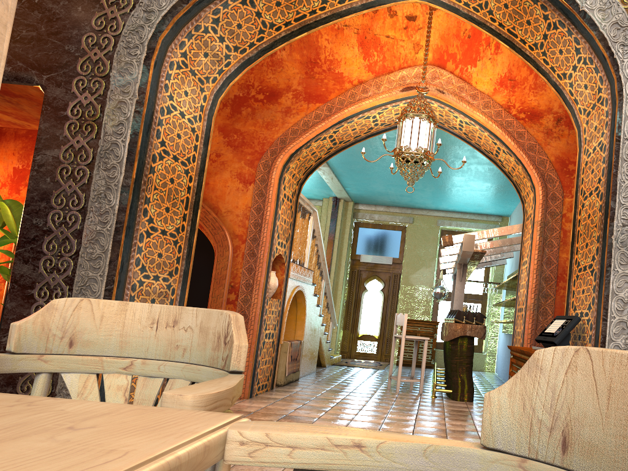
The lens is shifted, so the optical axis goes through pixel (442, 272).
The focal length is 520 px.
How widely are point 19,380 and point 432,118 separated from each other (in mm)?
4587

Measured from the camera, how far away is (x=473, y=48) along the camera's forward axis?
7016 millimetres

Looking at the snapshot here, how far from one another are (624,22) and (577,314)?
232 cm

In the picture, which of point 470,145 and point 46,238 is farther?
point 470,145

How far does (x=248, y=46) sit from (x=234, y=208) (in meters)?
2.73

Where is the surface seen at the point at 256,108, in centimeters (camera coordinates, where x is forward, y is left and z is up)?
(726, 260, 228)

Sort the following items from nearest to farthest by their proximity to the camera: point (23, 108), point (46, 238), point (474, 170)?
point (46, 238), point (23, 108), point (474, 170)

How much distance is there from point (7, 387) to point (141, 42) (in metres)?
2.67

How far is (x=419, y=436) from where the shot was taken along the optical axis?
82cm

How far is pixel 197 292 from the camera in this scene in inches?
308

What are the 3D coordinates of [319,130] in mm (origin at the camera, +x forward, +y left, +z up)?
(7204, 1699, 1958)

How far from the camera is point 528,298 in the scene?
7.01m

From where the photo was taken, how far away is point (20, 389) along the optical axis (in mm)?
3740

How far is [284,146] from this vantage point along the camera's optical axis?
23.6 ft

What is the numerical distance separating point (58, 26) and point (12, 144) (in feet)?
14.2

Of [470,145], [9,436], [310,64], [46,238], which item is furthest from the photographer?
[470,145]

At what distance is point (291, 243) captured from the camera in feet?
26.6

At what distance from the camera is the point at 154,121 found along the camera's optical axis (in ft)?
13.5

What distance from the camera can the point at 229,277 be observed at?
703 centimetres

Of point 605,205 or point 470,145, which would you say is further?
point 470,145

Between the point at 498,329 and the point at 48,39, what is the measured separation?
12.2 metres

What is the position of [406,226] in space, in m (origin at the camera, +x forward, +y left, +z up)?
(15.09, 0.98, 1.34)

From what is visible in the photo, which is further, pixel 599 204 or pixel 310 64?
pixel 310 64
